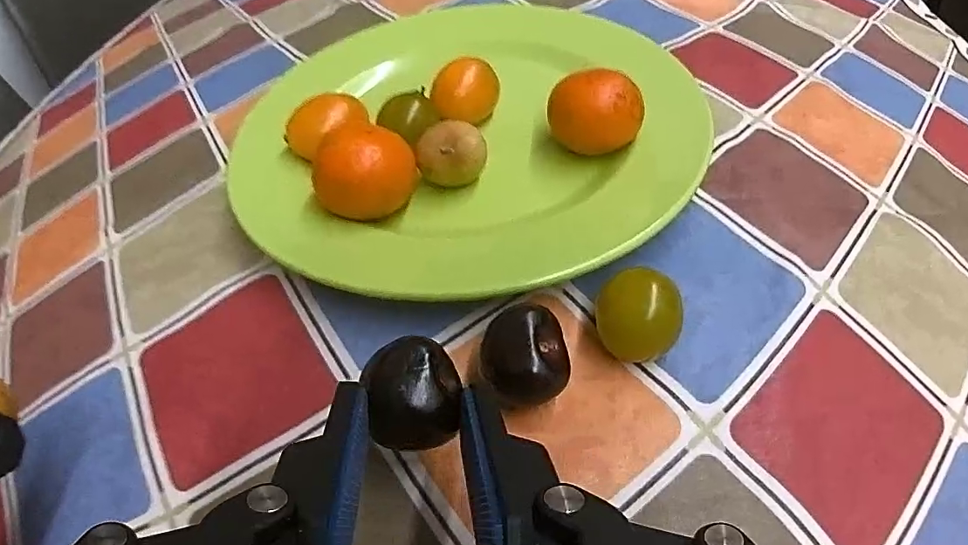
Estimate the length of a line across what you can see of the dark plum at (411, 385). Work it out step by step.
Physical span: about 2.7 cm
Edges: (402, 337), (424, 450)
Span in pixels = sqrt((424 - 402)^2 + (450 - 337)^2) = 115 px
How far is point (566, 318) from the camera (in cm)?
17.1
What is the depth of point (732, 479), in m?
0.122
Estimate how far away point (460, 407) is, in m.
0.116
